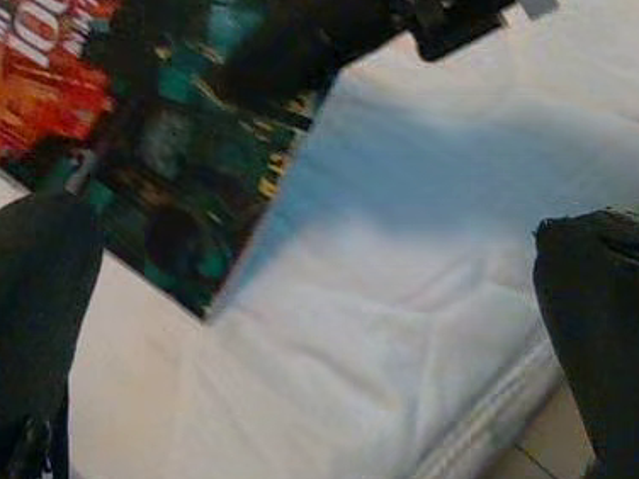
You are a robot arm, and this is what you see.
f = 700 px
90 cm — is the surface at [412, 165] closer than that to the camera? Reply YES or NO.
YES
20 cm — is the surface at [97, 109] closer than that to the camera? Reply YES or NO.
NO
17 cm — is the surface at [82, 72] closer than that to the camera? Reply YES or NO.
NO
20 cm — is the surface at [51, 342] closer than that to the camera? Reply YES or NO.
YES
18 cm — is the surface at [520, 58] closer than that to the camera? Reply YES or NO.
NO
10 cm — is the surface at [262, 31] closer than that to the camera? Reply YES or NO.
NO
